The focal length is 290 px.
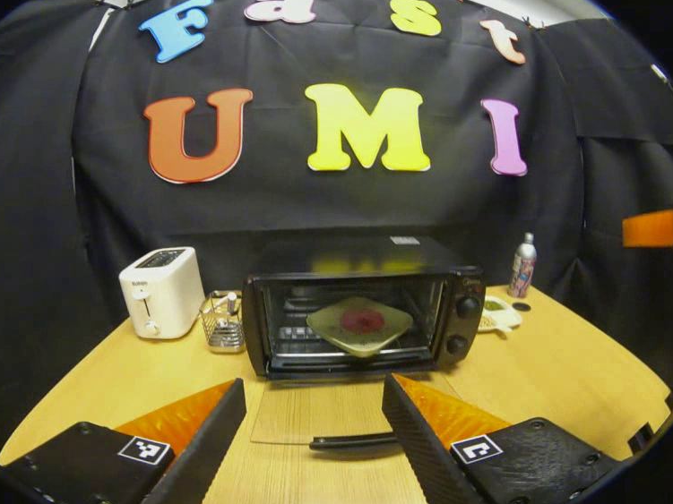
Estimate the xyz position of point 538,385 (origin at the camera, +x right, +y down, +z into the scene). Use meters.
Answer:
(0.321, 0.229, 0.317)

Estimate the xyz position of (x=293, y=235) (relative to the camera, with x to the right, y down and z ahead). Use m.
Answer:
(-0.103, -0.044, 0.679)

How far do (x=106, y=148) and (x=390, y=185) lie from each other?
77.2 cm

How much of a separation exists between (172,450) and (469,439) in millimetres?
101

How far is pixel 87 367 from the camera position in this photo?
12.36 inches

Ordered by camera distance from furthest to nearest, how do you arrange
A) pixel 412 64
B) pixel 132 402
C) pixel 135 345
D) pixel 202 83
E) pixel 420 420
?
pixel 412 64 > pixel 202 83 > pixel 135 345 > pixel 132 402 > pixel 420 420

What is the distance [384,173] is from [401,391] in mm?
652

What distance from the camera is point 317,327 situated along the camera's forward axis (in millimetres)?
421

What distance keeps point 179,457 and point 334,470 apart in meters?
0.253

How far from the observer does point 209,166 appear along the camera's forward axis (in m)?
0.618

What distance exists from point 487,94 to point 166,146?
0.948 meters

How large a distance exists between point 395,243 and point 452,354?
0.731 ft

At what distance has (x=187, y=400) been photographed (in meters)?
0.103

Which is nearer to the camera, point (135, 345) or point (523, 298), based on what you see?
point (135, 345)

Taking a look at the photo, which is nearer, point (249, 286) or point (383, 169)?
point (249, 286)

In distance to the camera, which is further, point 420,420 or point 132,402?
point 132,402

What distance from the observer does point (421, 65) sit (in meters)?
0.645

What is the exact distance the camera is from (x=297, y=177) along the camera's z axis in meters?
0.662

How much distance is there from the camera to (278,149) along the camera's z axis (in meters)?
0.641

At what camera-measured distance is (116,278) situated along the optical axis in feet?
2.061

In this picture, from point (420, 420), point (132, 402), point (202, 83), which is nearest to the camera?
point (420, 420)

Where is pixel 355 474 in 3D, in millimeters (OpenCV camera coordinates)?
(26, 266, 214)

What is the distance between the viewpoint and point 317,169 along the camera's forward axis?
67.0cm
